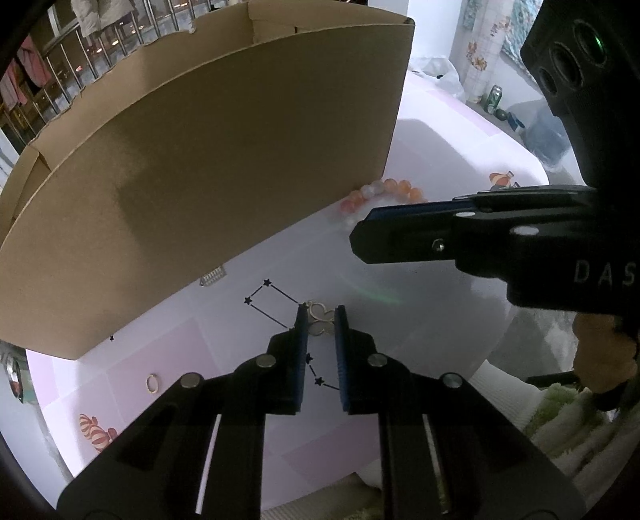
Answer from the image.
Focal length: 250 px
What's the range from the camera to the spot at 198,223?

3.9 inches.

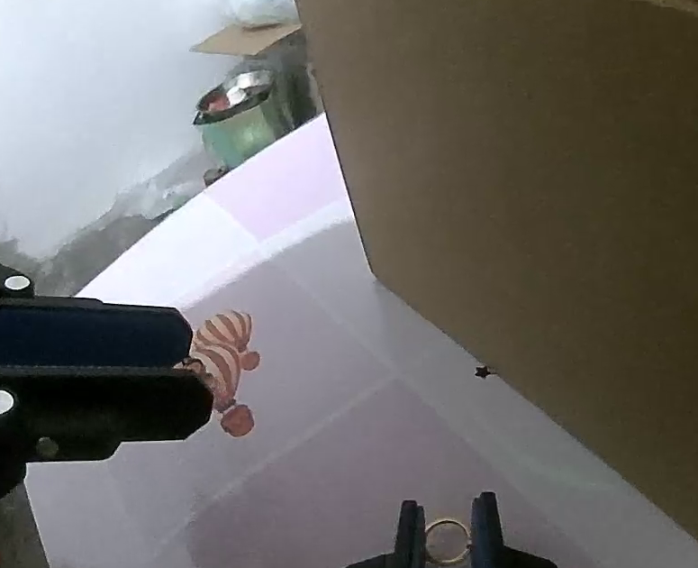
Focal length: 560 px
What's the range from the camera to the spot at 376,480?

5.7 inches.

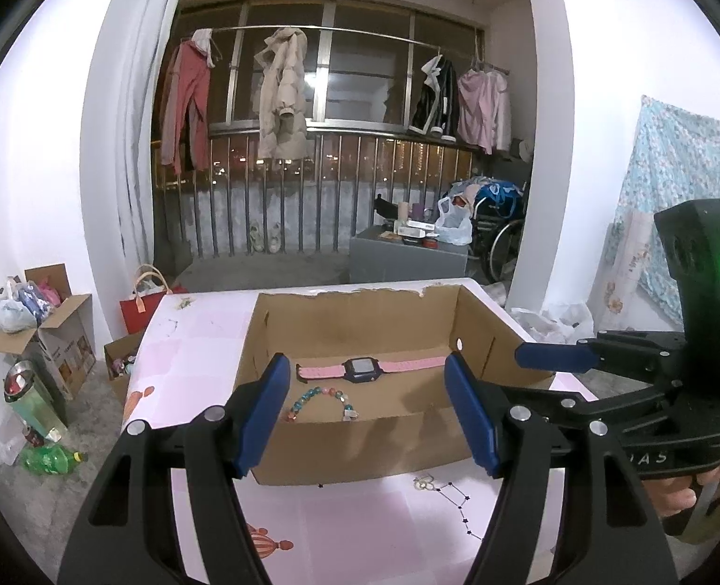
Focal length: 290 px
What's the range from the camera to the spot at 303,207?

89.1 inches.

